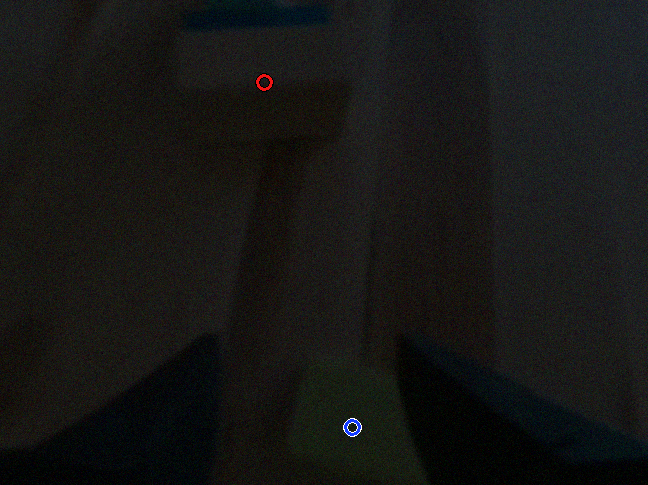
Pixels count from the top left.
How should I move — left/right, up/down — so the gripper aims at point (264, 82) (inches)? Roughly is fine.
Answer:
1 left, 2 up
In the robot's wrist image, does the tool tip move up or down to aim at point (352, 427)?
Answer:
down
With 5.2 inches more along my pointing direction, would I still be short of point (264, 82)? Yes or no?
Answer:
No.
